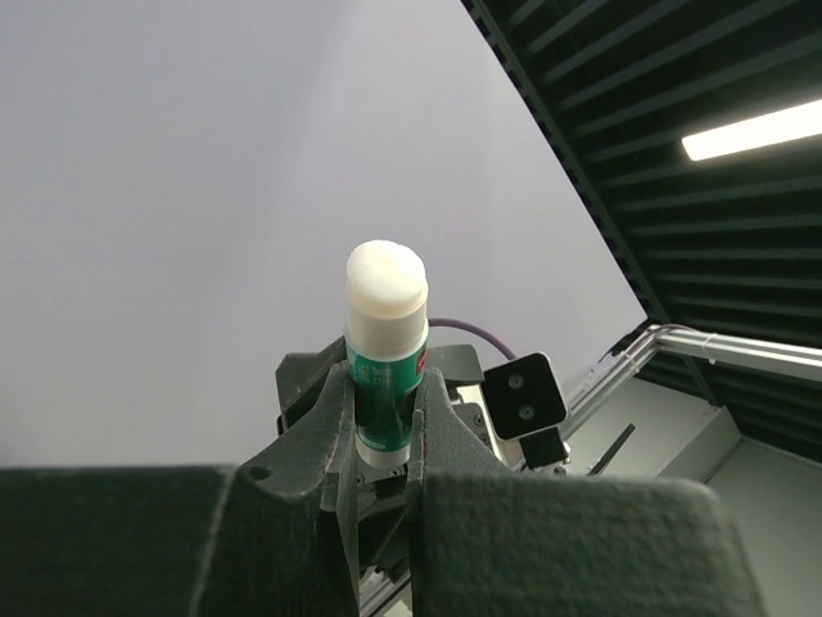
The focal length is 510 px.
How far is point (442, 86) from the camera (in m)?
0.78
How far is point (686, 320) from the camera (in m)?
2.98
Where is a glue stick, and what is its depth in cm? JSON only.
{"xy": [387, 286], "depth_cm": 10.4}
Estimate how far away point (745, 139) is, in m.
1.82
